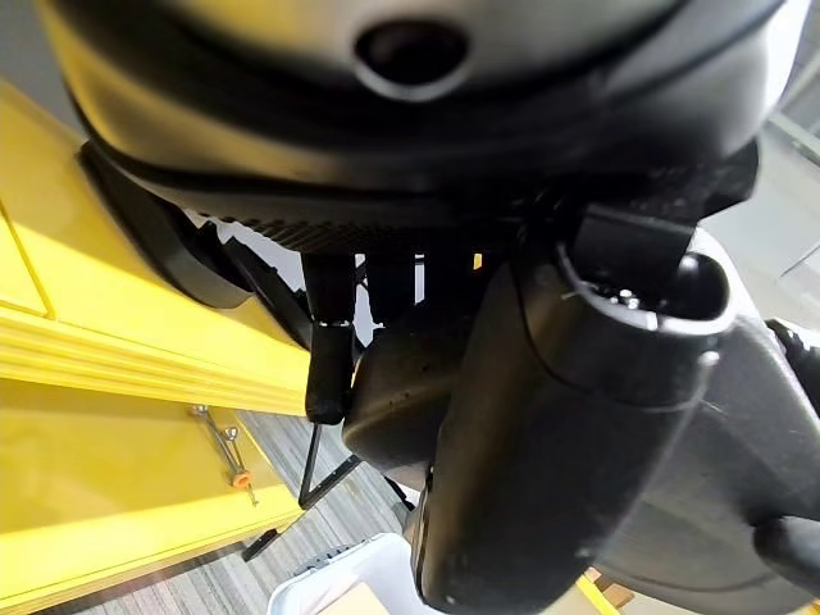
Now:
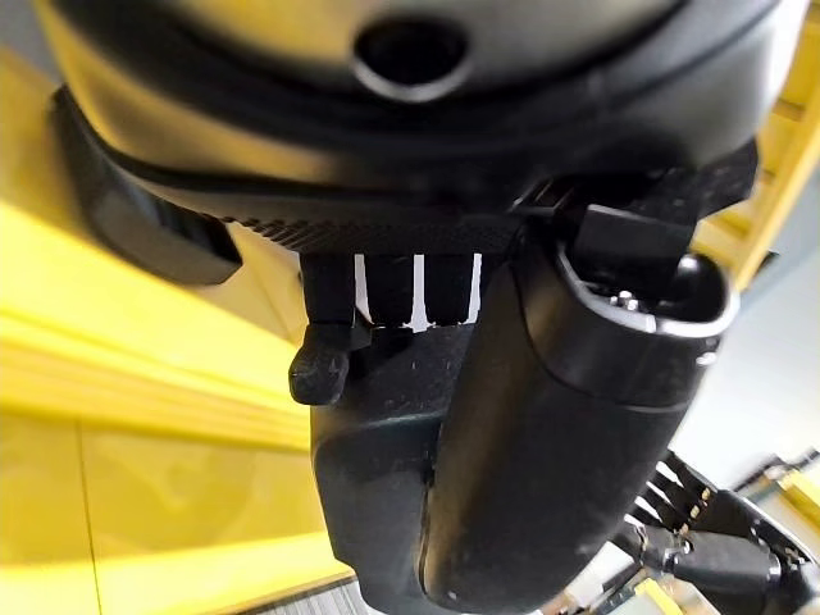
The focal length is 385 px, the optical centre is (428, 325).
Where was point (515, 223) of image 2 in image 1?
on the gripper
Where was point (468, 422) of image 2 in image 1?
on the gripper
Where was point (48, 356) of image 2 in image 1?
out of view
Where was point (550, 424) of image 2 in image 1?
on the gripper
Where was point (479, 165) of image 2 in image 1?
on the gripper
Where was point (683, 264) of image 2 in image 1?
on the gripper
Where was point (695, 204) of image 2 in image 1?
on the gripper
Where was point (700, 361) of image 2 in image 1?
on the gripper
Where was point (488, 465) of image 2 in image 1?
on the gripper
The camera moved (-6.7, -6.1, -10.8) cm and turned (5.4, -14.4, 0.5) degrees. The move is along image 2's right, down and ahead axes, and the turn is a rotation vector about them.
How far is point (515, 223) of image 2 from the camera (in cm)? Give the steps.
Same point in image 1: it moves with the camera, so can't triangulate
Estimated depth ≈ 10.3 cm
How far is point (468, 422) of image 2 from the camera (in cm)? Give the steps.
Same point in image 1: it moves with the camera, so can't triangulate
Estimated depth ≈ 7.9 cm
